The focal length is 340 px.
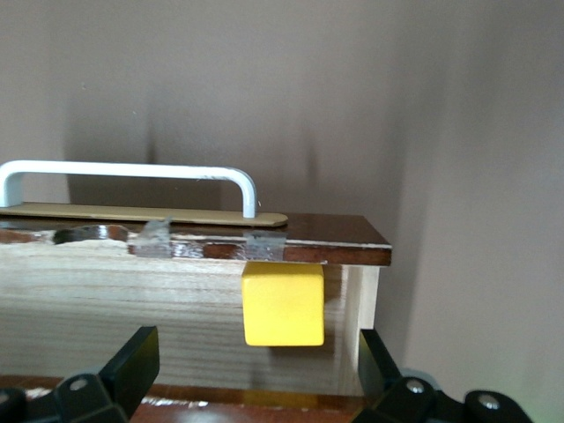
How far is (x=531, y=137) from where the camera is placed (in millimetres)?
341

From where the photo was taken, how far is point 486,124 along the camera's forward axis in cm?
34.0

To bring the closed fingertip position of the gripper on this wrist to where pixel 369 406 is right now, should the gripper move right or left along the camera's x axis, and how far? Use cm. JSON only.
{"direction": "right", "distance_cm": 3.4}

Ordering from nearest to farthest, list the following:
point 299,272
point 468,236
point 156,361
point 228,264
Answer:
point 156,361, point 299,272, point 228,264, point 468,236

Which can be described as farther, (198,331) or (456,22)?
(456,22)

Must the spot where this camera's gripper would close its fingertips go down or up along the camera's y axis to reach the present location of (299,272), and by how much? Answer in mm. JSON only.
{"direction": "up", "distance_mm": 24}

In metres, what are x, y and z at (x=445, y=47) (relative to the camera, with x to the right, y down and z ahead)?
(0.154, -0.158, 0.323)

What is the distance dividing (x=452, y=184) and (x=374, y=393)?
29.3 centimetres

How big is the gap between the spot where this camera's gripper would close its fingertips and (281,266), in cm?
5.1

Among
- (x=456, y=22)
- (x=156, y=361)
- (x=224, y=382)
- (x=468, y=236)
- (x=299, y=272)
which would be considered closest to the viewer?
(x=156, y=361)

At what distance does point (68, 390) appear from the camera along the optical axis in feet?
0.33

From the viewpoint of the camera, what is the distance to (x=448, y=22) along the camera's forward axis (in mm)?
317

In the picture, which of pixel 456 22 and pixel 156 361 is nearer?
pixel 156 361

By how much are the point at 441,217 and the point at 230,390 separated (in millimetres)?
281

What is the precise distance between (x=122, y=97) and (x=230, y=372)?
0.937 ft

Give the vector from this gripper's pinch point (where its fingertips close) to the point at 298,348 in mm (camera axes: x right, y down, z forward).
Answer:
(22, 48, 106)

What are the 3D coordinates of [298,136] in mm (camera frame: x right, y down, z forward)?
(14, -79, 351)

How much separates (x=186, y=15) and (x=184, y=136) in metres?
0.11

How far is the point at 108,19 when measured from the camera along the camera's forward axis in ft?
1.08

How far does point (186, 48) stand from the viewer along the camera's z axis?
0.33 metres

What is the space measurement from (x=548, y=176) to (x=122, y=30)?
17.96 inches

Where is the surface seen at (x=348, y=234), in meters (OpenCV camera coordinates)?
(0.037, 0.013, 0.196)

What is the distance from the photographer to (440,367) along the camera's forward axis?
1.364 ft

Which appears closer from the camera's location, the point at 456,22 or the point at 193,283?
the point at 193,283

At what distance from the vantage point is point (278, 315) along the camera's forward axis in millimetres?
208

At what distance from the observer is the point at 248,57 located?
0.33 meters

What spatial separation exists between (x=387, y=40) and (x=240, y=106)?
15.5cm
